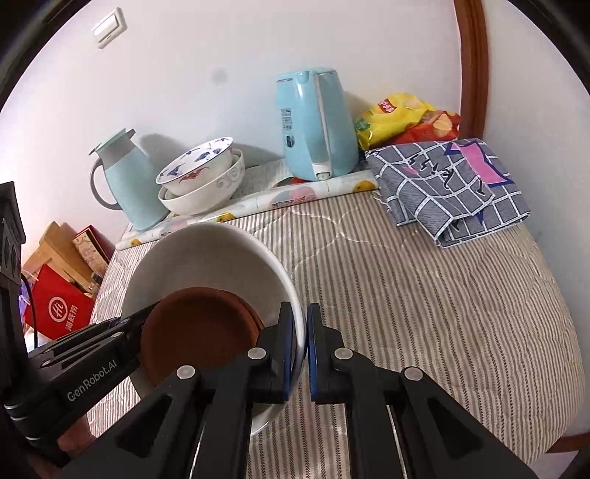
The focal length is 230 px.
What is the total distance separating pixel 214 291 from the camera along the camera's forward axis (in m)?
0.116

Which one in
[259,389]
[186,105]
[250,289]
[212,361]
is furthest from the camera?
[186,105]

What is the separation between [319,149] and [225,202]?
0.680 ft

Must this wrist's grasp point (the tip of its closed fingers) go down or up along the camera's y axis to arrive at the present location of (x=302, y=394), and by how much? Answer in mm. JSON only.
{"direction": "down", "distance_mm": 112}

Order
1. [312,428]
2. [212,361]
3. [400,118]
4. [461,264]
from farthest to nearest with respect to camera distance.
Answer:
[400,118], [461,264], [312,428], [212,361]

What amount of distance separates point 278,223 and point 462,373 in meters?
0.334

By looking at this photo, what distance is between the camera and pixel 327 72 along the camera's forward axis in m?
0.276

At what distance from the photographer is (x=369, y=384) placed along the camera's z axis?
61 mm

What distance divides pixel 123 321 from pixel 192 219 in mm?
324

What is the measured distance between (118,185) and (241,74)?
350 mm

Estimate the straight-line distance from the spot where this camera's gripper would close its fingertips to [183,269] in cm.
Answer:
8.3

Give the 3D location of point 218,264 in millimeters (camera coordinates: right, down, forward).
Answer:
(-51, 8, 137)

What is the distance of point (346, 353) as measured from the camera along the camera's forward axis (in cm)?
7.7

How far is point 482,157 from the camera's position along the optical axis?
279mm

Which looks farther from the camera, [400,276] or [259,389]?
[400,276]

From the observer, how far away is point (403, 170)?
290 mm

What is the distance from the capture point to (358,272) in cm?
27.8

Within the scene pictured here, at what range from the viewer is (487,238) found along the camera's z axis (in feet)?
0.856

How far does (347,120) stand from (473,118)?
394 mm

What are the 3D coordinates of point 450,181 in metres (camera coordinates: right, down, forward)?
(0.238, -0.111, 0.288)

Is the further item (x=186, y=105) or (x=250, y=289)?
(x=186, y=105)

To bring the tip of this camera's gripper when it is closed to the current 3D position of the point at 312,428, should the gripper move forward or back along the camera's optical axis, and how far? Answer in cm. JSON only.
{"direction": "forward", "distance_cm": 4.6}

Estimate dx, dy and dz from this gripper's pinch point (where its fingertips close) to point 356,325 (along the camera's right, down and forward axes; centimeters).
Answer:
(6.2, 4.7, 11.0)

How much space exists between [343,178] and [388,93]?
0.906 ft

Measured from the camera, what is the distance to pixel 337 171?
0.379 metres

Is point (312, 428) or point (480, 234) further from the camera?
point (480, 234)

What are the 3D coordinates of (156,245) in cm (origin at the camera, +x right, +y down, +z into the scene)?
(-8.9, -0.4, 12.1)
